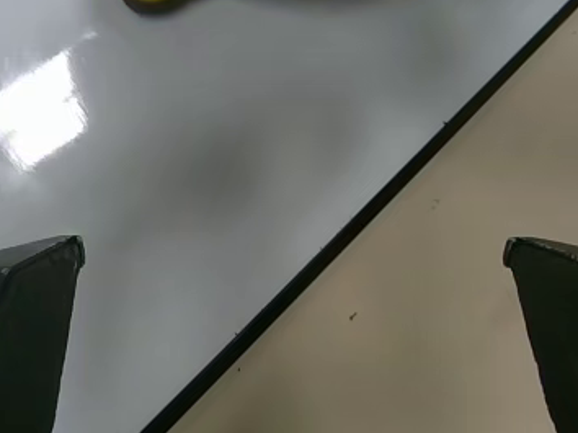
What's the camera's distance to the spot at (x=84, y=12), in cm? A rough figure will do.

16 cm

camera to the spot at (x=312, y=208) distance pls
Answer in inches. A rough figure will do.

7 in

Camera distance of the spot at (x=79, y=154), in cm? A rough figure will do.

15 cm

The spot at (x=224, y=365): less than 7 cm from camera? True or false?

false

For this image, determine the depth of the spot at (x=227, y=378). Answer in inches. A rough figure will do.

6 in

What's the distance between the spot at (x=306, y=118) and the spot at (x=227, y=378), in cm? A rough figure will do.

7 cm

